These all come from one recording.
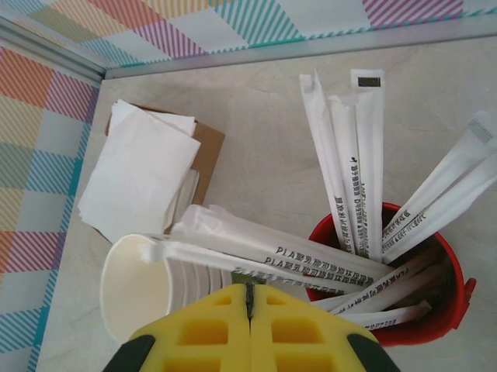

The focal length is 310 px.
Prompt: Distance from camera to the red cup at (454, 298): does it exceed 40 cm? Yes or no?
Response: No

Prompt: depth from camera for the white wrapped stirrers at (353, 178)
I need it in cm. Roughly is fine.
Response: 18

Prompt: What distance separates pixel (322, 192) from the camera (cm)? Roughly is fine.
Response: 35

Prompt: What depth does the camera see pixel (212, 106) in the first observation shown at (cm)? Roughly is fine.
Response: 46

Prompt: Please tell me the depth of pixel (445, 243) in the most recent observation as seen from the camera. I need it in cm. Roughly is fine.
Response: 18

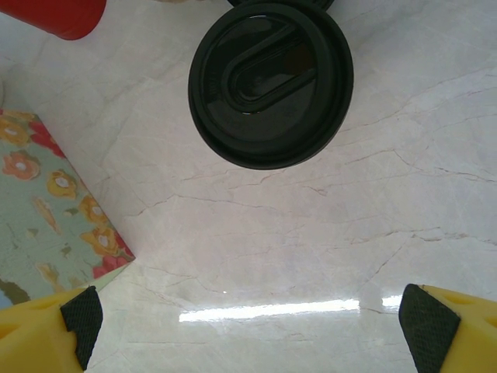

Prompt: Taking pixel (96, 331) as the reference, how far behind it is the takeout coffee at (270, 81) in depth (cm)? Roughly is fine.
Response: 6

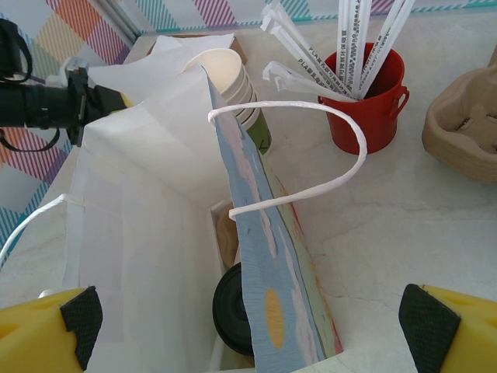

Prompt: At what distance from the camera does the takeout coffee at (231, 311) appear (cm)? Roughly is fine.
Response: 29

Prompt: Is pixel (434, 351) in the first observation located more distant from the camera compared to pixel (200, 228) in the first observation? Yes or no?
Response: Yes

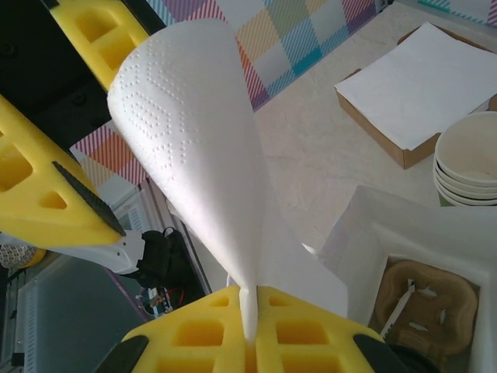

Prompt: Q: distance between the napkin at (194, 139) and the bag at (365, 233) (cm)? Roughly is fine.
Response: 29

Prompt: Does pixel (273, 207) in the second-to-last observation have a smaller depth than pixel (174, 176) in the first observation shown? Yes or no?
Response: Yes

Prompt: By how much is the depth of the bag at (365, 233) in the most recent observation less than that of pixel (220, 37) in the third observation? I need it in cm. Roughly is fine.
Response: 26

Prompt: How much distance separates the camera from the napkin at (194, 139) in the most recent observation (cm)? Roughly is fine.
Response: 7

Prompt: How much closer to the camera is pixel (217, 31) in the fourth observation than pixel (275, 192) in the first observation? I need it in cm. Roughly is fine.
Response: 29

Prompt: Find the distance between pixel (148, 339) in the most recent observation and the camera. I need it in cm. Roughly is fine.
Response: 6

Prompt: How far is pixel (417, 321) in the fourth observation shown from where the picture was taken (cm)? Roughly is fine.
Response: 41

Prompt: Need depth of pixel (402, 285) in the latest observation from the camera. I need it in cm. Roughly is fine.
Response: 42

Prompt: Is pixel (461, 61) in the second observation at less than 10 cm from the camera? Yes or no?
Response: No

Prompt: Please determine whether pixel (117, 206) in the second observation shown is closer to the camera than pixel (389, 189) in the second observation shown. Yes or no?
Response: No

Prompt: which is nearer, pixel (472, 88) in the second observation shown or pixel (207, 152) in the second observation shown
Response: pixel (472, 88) in the second observation shown

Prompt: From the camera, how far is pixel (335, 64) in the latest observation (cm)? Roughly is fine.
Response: 71

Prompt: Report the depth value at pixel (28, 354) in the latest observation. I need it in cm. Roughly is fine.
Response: 72

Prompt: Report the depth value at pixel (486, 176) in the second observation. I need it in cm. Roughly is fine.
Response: 22

